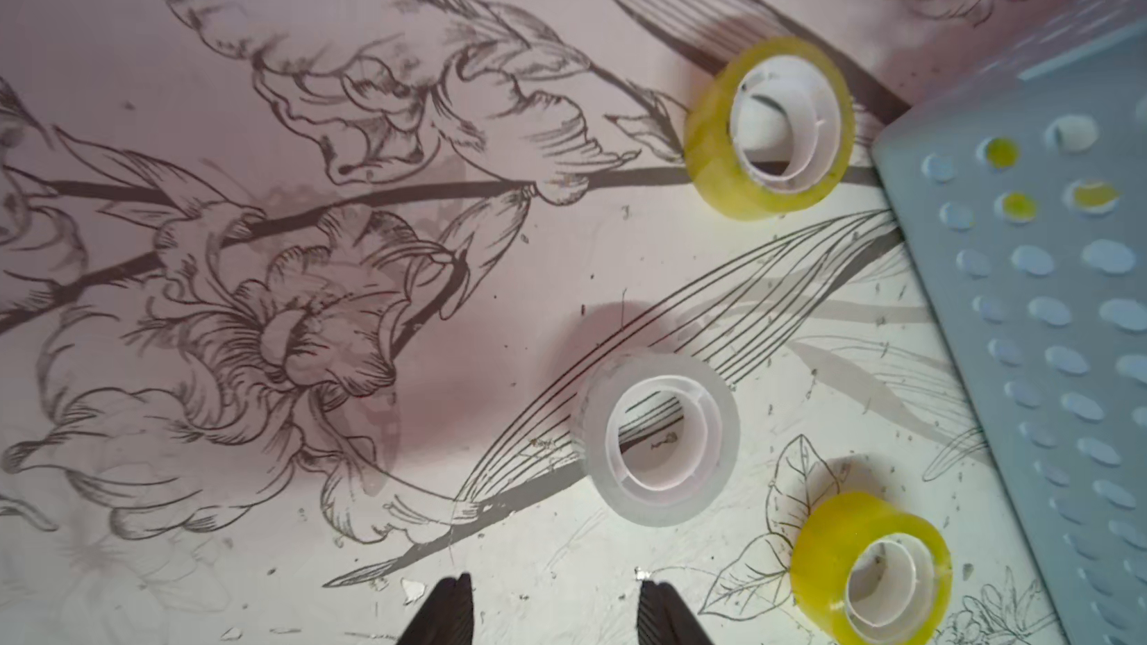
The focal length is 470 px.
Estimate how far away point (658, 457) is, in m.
0.15
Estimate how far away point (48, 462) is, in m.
0.12
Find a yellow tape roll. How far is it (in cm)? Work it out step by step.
Location: (897, 612)
Edges: (796, 544), (944, 614)
Span in pixels = sqrt((944 - 796)^2 + (614 - 544)^2) = 164 px
Physical span ≈ 5.3 cm
Distance from the camera = focal length * physical span / span in pixels = 470 * 5.3 / 164 = 15.2 cm
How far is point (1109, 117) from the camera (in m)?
0.10
